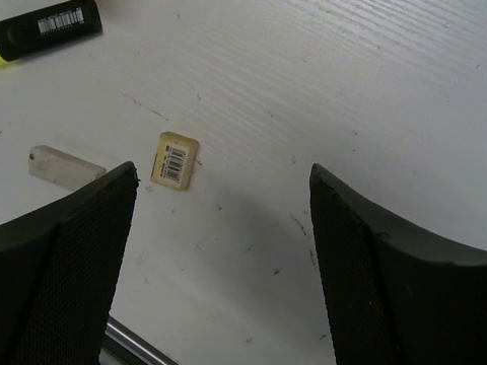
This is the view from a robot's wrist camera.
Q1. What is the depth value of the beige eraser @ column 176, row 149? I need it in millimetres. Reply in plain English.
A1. The estimated depth of the beige eraser @ column 176, row 149 from the camera is 246 mm.

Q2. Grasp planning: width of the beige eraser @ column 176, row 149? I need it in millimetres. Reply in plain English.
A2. Width-wise, the beige eraser @ column 176, row 149 comes in at 24 mm.

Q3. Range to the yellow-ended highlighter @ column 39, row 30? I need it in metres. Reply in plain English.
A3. The z-distance from the camera to the yellow-ended highlighter @ column 39, row 30 is 0.257 m.

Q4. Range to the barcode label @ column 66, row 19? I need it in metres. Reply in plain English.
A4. Seen from the camera, the barcode label @ column 66, row 19 lies at a depth of 0.252 m.

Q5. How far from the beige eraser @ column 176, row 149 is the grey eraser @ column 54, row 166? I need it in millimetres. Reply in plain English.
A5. The straight-line distance between the grey eraser @ column 54, row 166 and the beige eraser @ column 176, row 149 is 94 mm.

